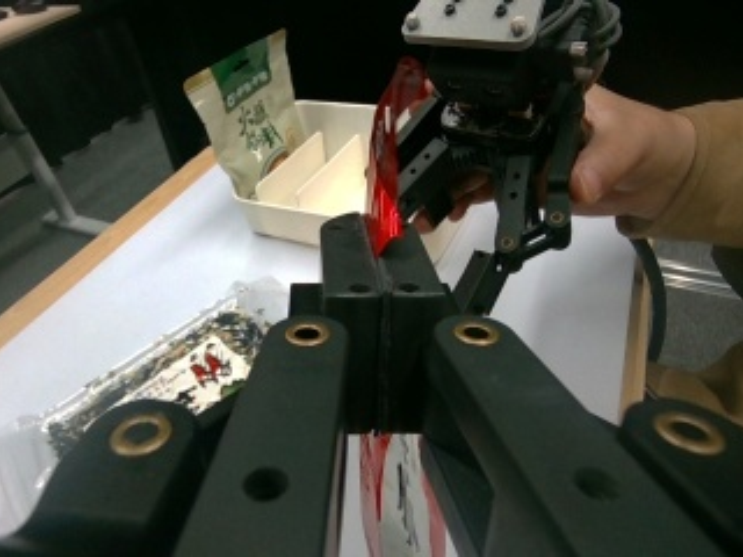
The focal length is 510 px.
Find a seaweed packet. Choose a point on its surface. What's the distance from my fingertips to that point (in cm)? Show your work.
Where the fingertips would meet: at (354, 257), depth ~ 10.8 cm
Seaweed packet: at (240, 91), depth ~ 48.3 cm
Ahead = object depth - fingertip depth = 48.3 - 10.8 = 37.5 cm
Right of the fingertips ~ -9.3 cm
Down from the fingertips ~ -17.6 cm
Total distance = sqrt(ahead**2 + right**2 + down**2) = sqrt(37.5**2 + (-9.3)**2 + (-17.6)**2) = 42.5 cm
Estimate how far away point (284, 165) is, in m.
0.526
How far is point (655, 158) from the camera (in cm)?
26.2
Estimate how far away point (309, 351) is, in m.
0.076
